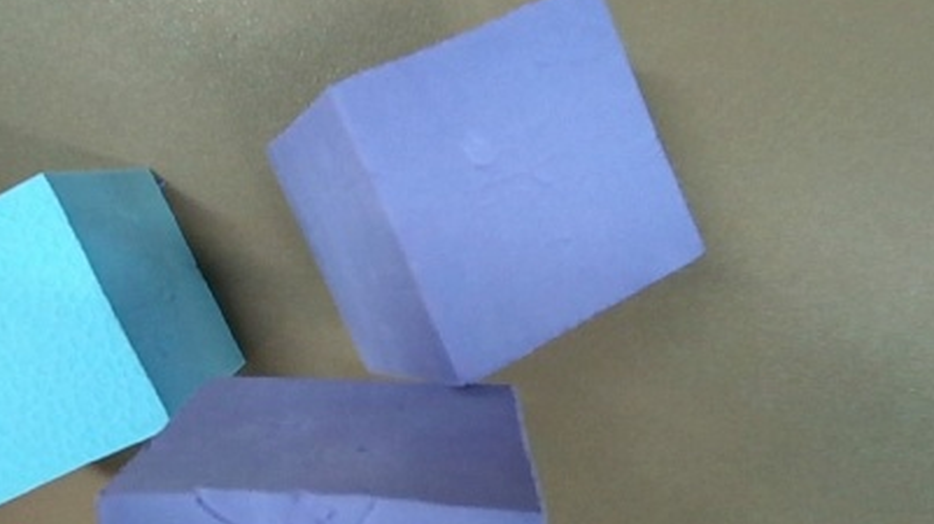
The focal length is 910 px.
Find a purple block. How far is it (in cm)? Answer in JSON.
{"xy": [485, 192], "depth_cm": 16.8}
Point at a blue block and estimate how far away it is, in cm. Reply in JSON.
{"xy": [33, 336], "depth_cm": 19.2}
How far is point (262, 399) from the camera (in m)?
0.156
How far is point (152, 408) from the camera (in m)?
0.192
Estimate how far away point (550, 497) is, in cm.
25.1
